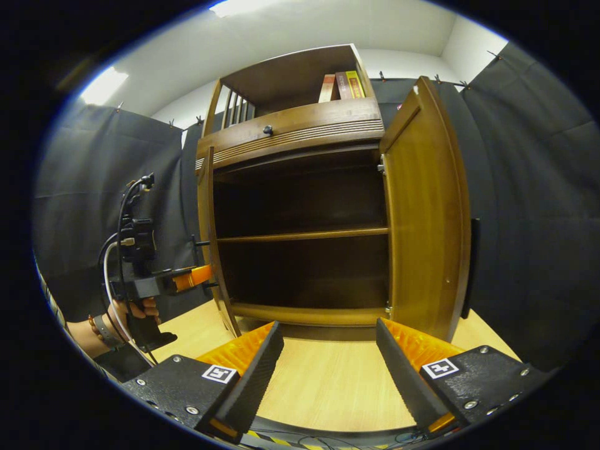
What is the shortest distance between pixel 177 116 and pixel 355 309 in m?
2.032

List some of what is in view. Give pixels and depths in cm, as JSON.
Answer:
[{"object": "wooden shoe cabinet", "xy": [294, 134], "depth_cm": 48.1}, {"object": "knob", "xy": [267, 130], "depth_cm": 48.3}, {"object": "shelf", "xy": [301, 235], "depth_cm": 50.9}]

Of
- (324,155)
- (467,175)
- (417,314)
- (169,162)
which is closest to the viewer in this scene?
(417,314)

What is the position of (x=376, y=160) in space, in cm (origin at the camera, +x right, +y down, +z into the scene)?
(24.8, -24.5, 59.4)

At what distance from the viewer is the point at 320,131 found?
0.457 meters

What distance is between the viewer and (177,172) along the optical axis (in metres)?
1.184

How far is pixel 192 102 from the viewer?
48.55 inches

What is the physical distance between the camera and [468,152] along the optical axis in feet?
2.224

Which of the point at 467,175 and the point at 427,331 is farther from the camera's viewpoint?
the point at 467,175

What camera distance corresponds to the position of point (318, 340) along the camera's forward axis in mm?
561

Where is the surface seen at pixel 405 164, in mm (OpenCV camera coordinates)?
(164, -110, 270)

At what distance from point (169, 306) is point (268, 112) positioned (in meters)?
1.476

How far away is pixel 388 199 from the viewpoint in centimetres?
41.1

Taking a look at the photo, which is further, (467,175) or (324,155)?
(467,175)

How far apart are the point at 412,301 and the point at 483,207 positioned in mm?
847

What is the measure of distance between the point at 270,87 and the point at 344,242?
936mm

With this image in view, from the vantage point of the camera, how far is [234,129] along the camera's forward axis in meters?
0.542

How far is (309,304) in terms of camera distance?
2.253ft
